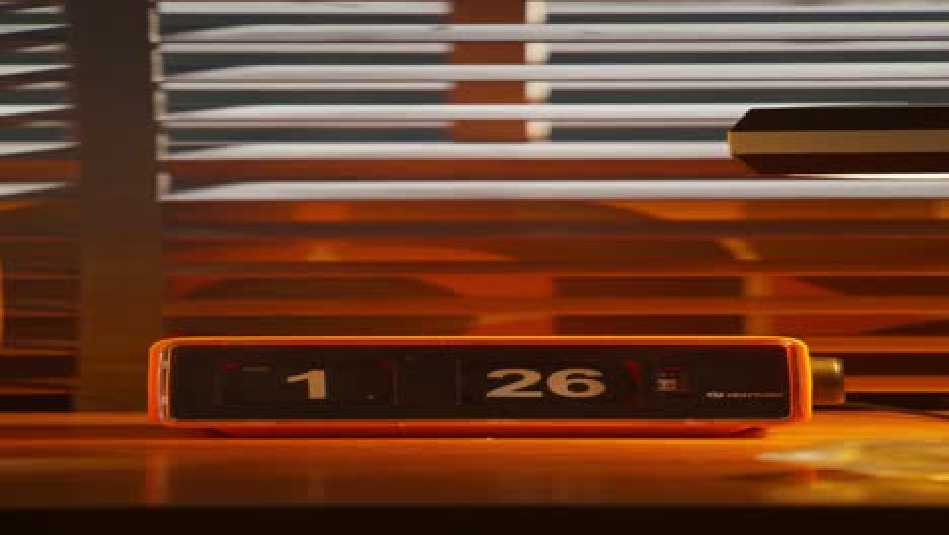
Going by depth from the camera, is point column 771, row 288 the nearer one relative to the orange plastic casing at column 477, row 428? Return a boolean.
Answer:
False
Q: distance between point column 771, row 288 and the orange plastic casing at column 477, row 428? Tell me briefly.
Answer:
Best guess: 6.1 inches.
the depth at point column 921, row 90? Tell me briefly.
Answer:
Estimated at 32.7 inches.
